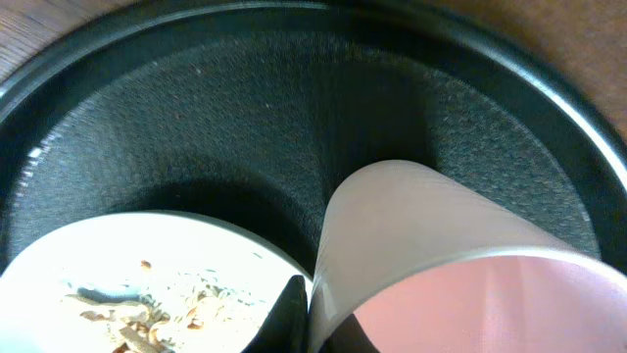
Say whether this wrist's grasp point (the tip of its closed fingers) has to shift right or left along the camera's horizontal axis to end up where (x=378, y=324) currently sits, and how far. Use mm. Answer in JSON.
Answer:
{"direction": "right", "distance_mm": 26}

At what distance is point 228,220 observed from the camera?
0.162m

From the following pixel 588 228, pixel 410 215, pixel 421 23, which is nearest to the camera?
pixel 410 215

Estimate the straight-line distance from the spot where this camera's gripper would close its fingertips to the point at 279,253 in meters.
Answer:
0.063

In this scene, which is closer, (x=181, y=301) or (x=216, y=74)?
(x=216, y=74)

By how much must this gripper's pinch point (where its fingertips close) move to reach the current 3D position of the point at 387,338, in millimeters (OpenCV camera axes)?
(29, 26, 23)

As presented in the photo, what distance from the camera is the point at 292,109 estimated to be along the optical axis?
0.143 m

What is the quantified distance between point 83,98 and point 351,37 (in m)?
0.122

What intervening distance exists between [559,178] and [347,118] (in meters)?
0.102

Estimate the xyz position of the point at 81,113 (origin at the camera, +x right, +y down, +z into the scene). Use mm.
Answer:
(-106, -29, 146)

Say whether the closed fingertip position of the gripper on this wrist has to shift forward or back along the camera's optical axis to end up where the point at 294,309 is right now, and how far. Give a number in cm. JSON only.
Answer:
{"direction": "back", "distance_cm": 2.3}

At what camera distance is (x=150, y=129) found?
148mm

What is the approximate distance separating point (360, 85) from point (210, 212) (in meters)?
0.095

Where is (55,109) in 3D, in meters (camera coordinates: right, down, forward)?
(-0.116, -0.030, 0.142)

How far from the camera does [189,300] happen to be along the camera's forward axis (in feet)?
0.543

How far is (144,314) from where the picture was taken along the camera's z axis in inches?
6.52

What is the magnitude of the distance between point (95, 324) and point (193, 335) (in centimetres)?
5.3

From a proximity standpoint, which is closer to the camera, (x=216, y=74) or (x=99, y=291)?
(x=216, y=74)

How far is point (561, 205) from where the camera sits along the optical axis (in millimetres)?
151

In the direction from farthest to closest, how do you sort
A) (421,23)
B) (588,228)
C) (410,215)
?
1. (588,228)
2. (421,23)
3. (410,215)

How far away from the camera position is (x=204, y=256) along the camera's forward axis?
159 millimetres

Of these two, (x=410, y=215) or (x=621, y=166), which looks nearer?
(x=410, y=215)

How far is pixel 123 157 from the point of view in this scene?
153 mm

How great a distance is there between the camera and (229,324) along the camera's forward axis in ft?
0.552

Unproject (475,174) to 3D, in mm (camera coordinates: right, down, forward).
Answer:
(77, -1, 149)

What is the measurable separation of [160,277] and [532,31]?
0.208 m

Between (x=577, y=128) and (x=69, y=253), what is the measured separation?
238 millimetres
